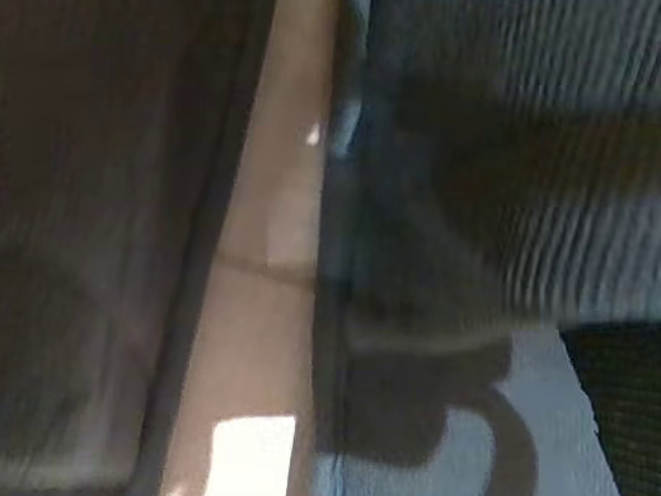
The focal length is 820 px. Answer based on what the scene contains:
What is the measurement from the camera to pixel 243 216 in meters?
0.144

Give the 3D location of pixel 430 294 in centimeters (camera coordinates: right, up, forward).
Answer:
(1.5, -0.7, 13.2)

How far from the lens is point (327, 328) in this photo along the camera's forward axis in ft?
0.498

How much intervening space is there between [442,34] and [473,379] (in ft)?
0.204

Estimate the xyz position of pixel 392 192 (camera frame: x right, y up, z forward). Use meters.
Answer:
(0.009, 0.009, 0.138)

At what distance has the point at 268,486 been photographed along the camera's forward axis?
6.20 inches

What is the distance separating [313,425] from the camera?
157mm

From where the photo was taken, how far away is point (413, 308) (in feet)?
0.448

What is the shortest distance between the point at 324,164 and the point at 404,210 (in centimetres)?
1.8

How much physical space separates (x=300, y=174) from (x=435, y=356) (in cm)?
4.0

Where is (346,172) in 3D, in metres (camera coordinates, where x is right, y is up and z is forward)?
(0.002, 0.013, 0.144)

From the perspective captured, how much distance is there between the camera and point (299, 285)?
0.149 meters

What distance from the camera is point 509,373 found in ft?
0.502

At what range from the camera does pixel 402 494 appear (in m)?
0.157

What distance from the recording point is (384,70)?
0.136 meters
